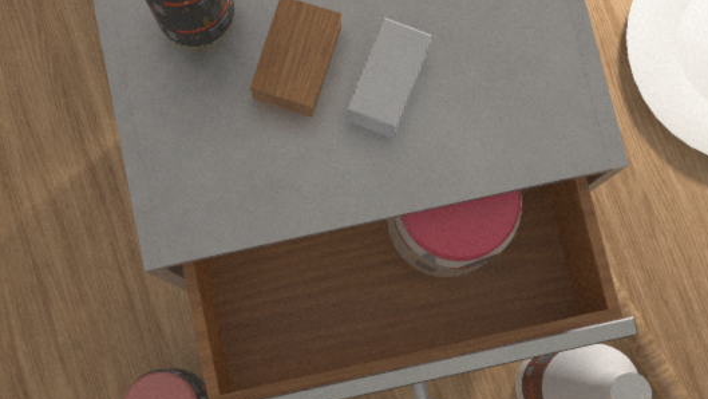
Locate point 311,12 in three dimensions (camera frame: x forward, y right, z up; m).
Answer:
(0.730, -0.028, 0.120)

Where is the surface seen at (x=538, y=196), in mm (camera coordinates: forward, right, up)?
(878, 142, 3)

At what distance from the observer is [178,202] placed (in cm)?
74.3

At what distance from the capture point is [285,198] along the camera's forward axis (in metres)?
0.744

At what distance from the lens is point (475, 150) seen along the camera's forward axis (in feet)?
2.463

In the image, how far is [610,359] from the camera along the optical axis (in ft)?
3.036

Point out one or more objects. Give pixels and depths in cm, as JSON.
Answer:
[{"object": "bottle", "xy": [582, 390], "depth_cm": 90.8}]

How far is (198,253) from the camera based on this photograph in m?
0.738

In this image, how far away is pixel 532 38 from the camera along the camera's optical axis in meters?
0.762

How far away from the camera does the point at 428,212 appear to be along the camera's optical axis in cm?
76.2

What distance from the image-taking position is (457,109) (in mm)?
755
